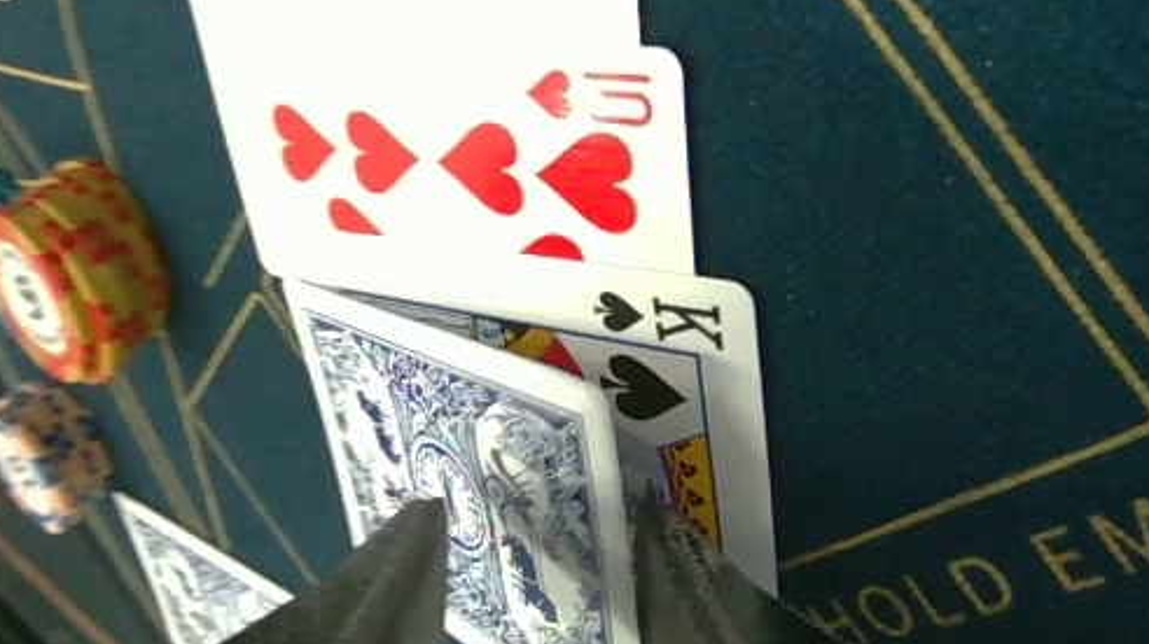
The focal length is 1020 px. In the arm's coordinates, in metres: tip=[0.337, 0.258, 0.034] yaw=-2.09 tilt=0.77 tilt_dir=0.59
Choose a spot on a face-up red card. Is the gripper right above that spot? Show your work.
Face-up red card: pixel (528, 157)
Spot straight below the gripper: (567, 551)
Gap right in the picture ≈ -0.011 m
Gap up in the picture ≈ 0.057 m
Picture right, in the arm's axes = (cos(yaw), sin(yaw)) = (cos(-2.09), sin(-2.09)) = (-0.496, -0.868)
Picture up, in the arm's axes = (-sin(yaw), cos(yaw)) = (0.868, -0.496)
Move = gap right · picture right + gap up · picture up = -0.011 · (-0.496, -0.868) + 0.057 · (0.868, -0.496) = (0.055, -0.019) m
Target = tip + move = (0.337, 0.258) + (0.055, -0.019) = (0.392, 0.239) m
Length of the move = √(0.055² + (-0.019)²) = 0.058 m
Lined up (within 0.02 m)? 0.058 ≥ 0.02, so no
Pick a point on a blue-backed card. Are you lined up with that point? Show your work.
Blue-backed card: pixel (472, 430)
Spot straight below the gripper: (567, 551)
Gap right in the picture ≈ -0.021 m
Gap up in the picture ≈ 0.012 m
Picture right, in the arm's axes = (cos(yaw), sin(yaw)) = (cos(-2.09), sin(-2.09)) = (-0.496, -0.868)
Picture up, in the arm's axes = (-sin(yaw), cos(yaw)) = (0.868, -0.496)
Move = gap right · picture right + gap up · picture up = -0.021 · (-0.496, -0.868) + 0.012 · (0.868, -0.496) = (0.021, 0.012) m
Target = tip + move = (0.337, 0.258) + (0.021, 0.012) = (0.358, 0.270) m
Length of the move = √(0.021² + 0.012²) = 0.024 m
Lined up (within 0.02 m)? 0.024 ≥ 0.02, so no
